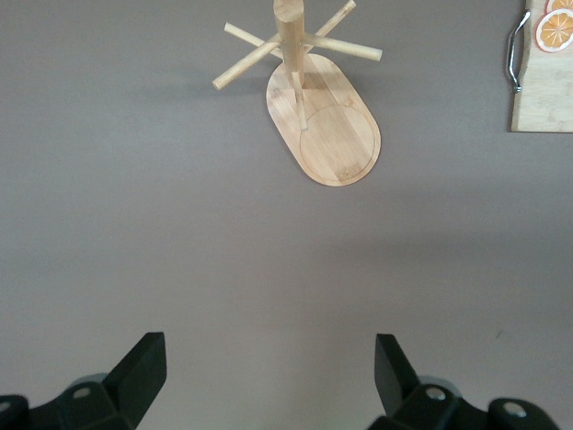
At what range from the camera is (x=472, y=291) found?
23.96 inches

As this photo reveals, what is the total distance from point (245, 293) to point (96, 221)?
286mm

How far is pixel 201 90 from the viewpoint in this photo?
57.6cm

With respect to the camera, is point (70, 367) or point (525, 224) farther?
point (70, 367)

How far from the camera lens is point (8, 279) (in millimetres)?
642

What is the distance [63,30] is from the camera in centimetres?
57.1

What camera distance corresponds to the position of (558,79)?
0.535 m

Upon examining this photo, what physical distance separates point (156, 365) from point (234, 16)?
0.555 meters

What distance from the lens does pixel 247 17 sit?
0.556m

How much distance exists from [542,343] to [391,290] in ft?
0.949

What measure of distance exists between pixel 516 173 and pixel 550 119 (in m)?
0.092

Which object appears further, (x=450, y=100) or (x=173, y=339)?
(x=173, y=339)

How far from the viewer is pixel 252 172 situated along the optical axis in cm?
59.3

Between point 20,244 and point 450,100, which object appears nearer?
point 450,100

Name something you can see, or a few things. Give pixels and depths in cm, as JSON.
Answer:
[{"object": "bare table", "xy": [271, 372], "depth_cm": 65.0}]

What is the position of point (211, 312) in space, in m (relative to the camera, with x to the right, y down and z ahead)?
(-0.135, 0.175, 0.636)

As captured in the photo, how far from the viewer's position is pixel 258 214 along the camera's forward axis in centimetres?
60.4

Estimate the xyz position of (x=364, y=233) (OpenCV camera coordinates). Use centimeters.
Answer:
(13.2, 3.2, 60.1)
